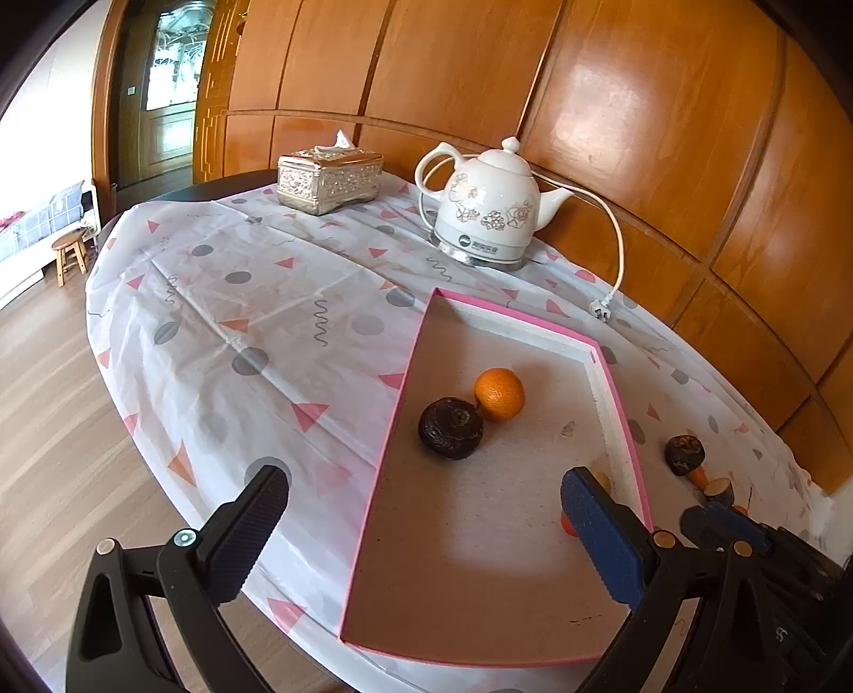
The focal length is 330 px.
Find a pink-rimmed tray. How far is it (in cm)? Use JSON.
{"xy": [469, 571], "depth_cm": 15.8}
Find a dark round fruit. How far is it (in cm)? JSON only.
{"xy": [451, 424], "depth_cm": 20.2}
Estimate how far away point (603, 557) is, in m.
0.07
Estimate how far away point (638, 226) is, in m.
0.42
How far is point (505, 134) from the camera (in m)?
0.46
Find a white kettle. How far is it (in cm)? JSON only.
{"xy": [493, 208], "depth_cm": 38.9}
